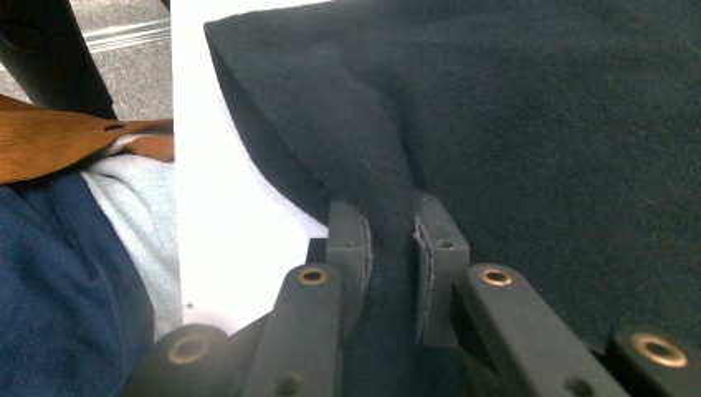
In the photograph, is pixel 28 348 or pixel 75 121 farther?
pixel 75 121

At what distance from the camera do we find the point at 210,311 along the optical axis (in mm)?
109

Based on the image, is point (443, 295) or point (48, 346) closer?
point (443, 295)

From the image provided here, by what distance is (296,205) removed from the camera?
0.374 feet

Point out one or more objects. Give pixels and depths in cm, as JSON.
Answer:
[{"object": "cloth", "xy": [536, 124], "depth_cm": 13.2}]

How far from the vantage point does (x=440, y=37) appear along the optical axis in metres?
0.15

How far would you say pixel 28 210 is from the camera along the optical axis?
0.705 ft

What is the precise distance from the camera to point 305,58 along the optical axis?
0.14m

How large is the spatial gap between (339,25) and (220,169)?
0.08m

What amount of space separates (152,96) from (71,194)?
0.94m

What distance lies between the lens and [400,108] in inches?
5.36

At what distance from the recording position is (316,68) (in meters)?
0.14

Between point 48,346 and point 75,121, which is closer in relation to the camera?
point 48,346

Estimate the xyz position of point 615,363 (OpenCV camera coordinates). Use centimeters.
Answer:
(4.0, 2.5, 5.4)

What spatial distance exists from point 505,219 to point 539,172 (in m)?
0.02

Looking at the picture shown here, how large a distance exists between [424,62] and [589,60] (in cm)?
6.6

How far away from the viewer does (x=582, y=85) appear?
13.9cm

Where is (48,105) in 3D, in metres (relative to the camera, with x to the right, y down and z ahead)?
(-0.285, -0.087, 0.338)
